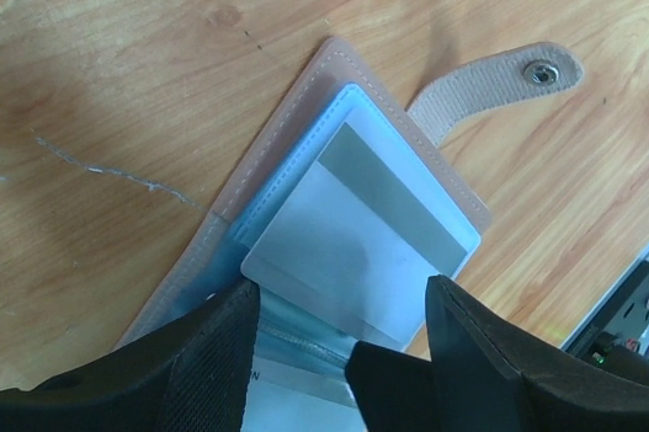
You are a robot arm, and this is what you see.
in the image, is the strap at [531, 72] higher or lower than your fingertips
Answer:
The strap at [531, 72] is higher in the image.
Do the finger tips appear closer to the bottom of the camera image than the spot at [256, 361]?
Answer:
No.
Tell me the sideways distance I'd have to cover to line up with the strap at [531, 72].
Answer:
Best guess: 5.9 centimeters to the right.
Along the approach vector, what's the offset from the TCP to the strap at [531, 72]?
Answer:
The strap at [531, 72] is 5.8 centimeters ahead.
